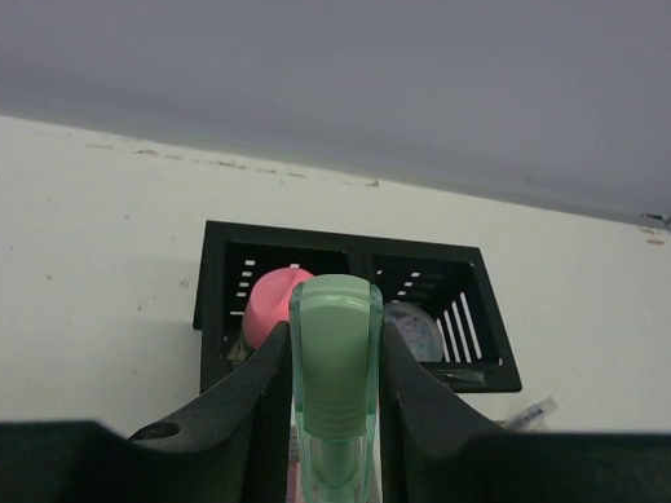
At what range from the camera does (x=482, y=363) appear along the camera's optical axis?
29.5cm

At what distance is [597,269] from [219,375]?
1.643ft

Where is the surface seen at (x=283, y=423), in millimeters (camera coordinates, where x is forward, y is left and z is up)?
(110, 11, -38)

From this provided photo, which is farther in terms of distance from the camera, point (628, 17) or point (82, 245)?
point (628, 17)

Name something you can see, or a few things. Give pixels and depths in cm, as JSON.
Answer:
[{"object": "puck", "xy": [415, 332], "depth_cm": 36.4}, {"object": "green marker", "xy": [335, 410], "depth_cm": 14.0}]

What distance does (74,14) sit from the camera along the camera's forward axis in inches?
17.47

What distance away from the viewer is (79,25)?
0.45m

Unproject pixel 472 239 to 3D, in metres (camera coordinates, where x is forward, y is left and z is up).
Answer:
(0.550, -0.151, 0.012)

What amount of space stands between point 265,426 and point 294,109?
47.8cm

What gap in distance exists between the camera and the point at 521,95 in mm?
533

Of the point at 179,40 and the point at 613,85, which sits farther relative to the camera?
the point at 613,85

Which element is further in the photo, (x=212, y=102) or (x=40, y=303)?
(x=212, y=102)

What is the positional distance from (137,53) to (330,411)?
17.32 inches

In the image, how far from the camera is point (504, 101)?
1.765 feet

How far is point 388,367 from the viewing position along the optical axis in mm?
109

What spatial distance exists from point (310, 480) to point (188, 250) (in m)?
0.32

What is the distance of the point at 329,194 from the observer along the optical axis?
1.735 ft

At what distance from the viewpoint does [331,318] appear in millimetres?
131
